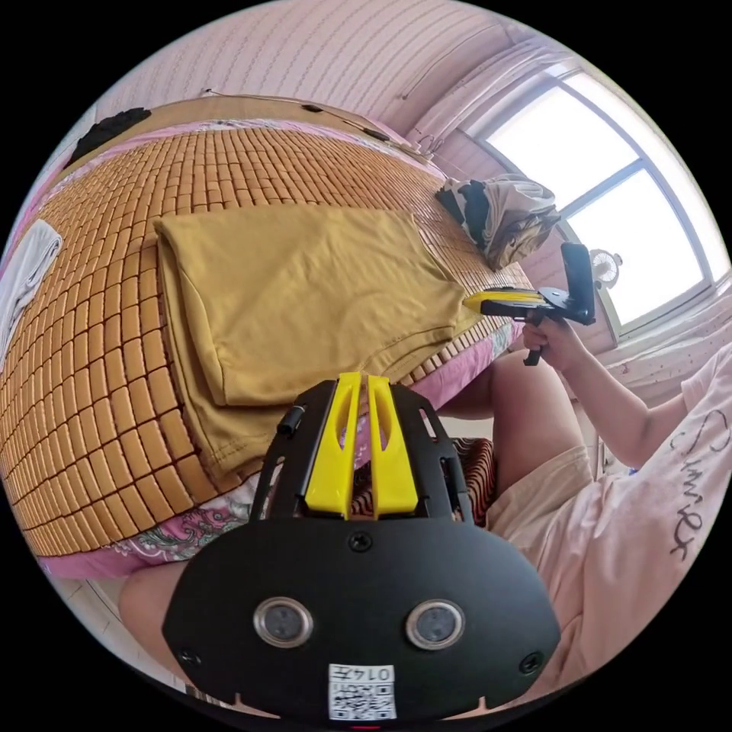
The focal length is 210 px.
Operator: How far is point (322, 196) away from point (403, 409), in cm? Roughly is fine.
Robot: About 49 cm.
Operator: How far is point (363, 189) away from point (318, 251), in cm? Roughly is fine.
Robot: About 34 cm.
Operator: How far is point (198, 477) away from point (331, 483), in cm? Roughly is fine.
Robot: About 17 cm.
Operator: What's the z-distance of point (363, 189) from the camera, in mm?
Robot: About 441 mm.
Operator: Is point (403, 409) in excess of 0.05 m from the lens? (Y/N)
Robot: Y.
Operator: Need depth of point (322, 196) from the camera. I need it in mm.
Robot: About 360 mm.
